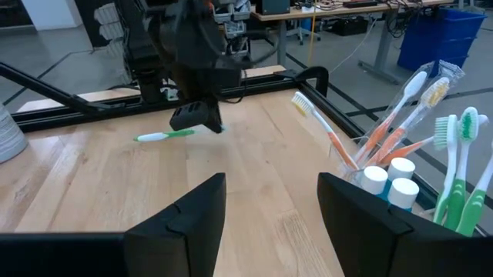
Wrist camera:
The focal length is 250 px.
Does the green-bristled toothbrush at <473, 208> appear somewhere other than right of the photo's centre?
(A) no (B) yes

(A)

Reading the photo left to right like a line of English text, do you come to the slanted orange-and-white toothbrush at <432, 96> before or after the photo's centre?
(A) before (B) after

(B)

Would pulling the green-bristled toothbrush at <473, 208> to the right bring it closer to the centre of the photo?
(A) no (B) yes

(A)

Which half of the photo, left or right, would you crop off to get rid of the slanted orange-and-white toothbrush at <432, 96>?
(A) left (B) right

(B)

